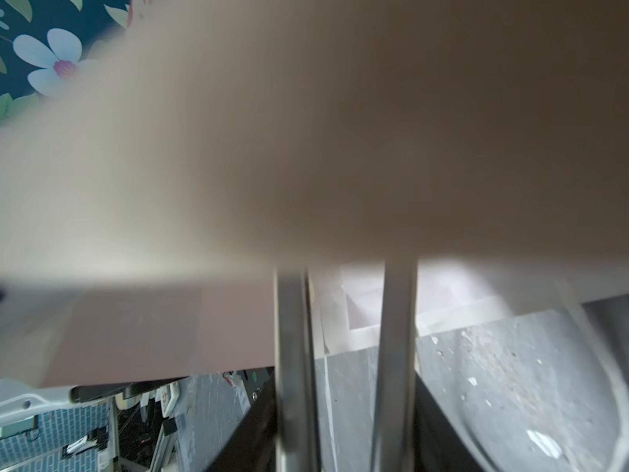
- Depth reading at point (x=501, y=381)?
- 13.3 cm
- What is the direct line distance between point (x=482, y=425) and point (x=343, y=380)?
- 11.3 cm
- Depth reading at point (x=448, y=371)?
- 15.6 cm
- Point (x=195, y=381) or point (x=532, y=393), farther from camera?
- point (x=195, y=381)
- Let me know the depth of point (x=482, y=425).
- 14.1 cm
- how far is it point (x=532, y=393) to point (x=501, y=381)
- 1.4 cm
